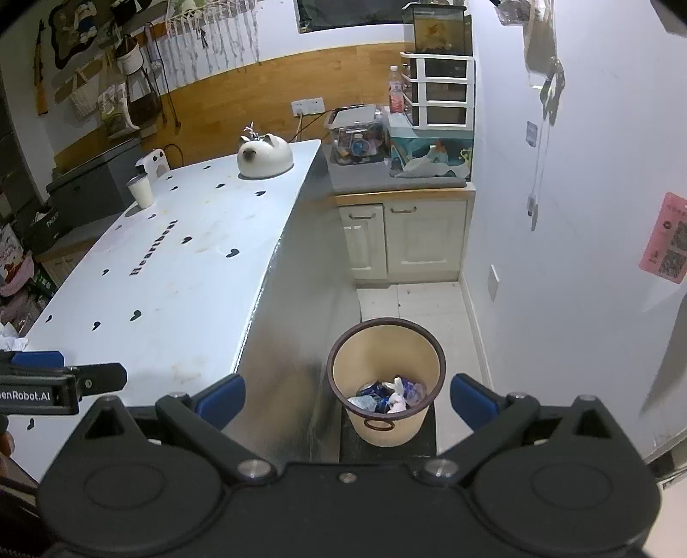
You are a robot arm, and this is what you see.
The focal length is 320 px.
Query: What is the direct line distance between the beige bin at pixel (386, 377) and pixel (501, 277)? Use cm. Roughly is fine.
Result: 47 centimeters
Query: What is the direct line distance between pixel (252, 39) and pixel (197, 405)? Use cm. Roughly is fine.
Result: 180 centimeters
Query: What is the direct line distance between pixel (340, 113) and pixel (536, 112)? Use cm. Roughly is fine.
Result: 104 centimeters
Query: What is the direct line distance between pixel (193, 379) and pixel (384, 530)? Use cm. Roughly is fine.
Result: 41 centimeters
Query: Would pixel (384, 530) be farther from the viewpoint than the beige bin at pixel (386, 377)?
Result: no
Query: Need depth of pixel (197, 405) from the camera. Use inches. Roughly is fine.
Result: 4 inches
